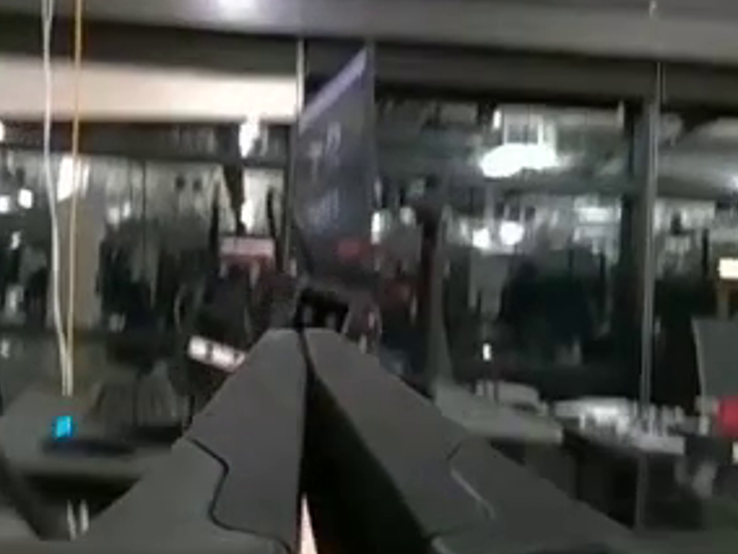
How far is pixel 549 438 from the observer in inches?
46.45

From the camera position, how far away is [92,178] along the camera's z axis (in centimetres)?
390.8

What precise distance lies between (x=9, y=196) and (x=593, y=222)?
9.226ft

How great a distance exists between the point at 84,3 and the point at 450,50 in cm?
175.1

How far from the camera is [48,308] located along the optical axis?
3850 mm

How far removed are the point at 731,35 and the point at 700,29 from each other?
146 millimetres

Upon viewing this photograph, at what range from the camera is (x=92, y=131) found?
3.910 metres

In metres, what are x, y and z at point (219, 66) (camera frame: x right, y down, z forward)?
(-0.724, -1.016, 3.960)

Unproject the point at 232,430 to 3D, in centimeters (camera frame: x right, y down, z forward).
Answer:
(-1.3, 1.4, 7.7)

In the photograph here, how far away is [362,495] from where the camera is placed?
0.254 feet

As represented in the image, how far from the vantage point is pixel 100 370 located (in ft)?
12.679

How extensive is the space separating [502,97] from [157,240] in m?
1.804

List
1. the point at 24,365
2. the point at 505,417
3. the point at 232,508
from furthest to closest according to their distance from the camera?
the point at 24,365, the point at 505,417, the point at 232,508

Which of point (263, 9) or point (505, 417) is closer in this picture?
point (505, 417)

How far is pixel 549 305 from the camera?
4.143m

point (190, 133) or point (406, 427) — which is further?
point (190, 133)

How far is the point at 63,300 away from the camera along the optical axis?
3863 millimetres

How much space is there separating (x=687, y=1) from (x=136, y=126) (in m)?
2.674

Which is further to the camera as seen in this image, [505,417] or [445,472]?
[505,417]

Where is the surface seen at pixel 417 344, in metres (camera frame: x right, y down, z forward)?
(0.085, 0.129, 1.685)

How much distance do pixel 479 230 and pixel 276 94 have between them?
3.805 feet

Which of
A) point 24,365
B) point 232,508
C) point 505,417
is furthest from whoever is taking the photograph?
point 24,365

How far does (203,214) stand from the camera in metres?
3.958
